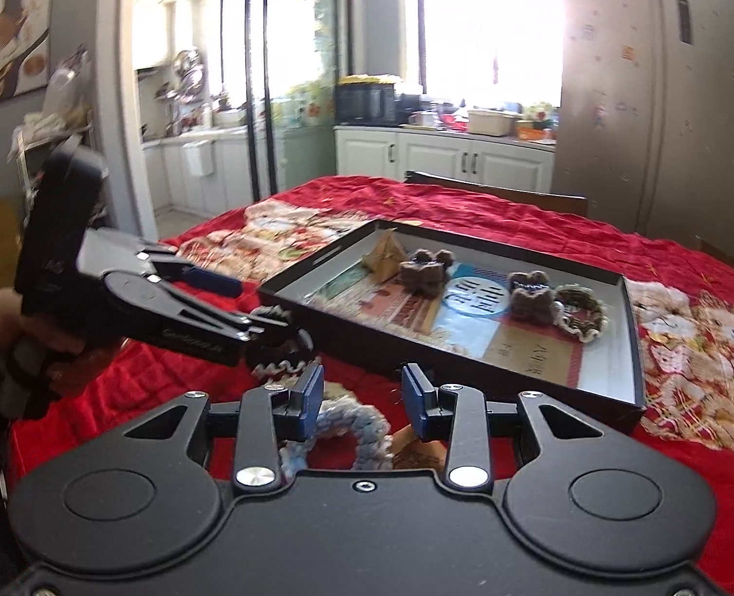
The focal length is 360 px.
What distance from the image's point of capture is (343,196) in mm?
696

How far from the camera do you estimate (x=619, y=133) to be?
3.341 feet

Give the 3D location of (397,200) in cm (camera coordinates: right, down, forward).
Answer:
(5.6, -17.8, 64.6)

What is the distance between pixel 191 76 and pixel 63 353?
13.538 feet

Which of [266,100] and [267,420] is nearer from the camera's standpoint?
[267,420]

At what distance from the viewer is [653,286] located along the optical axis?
36.2 cm

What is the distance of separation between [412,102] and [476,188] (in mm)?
1473

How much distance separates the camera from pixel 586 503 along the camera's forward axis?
4.4 cm

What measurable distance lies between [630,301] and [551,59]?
2094 millimetres

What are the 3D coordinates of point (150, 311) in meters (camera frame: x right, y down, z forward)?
(-0.109, 0.008, 0.160)

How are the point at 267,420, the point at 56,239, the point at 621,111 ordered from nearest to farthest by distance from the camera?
1. the point at 267,420
2. the point at 56,239
3. the point at 621,111

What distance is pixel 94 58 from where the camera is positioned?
875 millimetres

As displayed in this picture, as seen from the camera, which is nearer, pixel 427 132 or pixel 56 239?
pixel 56 239

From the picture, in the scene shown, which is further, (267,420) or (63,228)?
(63,228)

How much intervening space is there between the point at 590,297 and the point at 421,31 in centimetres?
243.1

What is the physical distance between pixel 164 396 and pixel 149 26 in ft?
14.164

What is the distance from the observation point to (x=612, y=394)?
22.3 centimetres

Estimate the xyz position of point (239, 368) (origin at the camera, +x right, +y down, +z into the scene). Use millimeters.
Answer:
(-103, 57, 277)

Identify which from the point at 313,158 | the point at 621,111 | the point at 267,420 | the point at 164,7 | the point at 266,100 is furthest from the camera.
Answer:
the point at 164,7

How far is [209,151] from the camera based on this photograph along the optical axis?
2.620 metres

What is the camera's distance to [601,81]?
964mm

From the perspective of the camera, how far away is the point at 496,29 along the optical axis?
168.9 centimetres

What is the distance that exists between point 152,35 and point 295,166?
8.911ft
